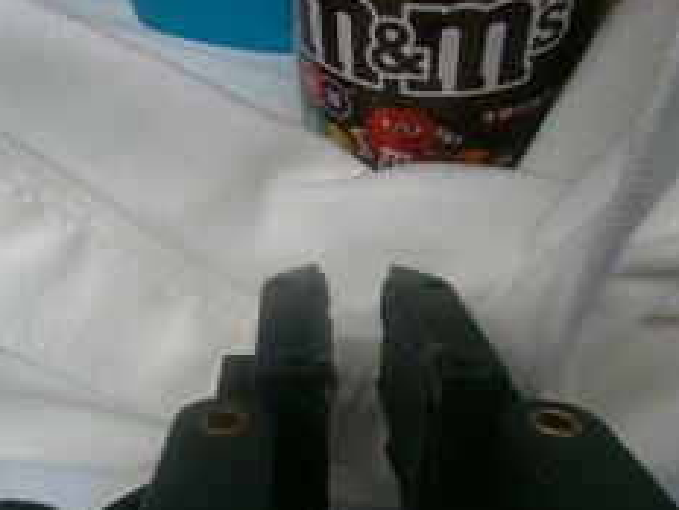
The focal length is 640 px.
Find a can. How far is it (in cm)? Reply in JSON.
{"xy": [443, 27], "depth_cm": 10.6}
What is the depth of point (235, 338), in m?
0.100
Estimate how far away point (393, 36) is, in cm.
10.9
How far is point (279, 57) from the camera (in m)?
0.188
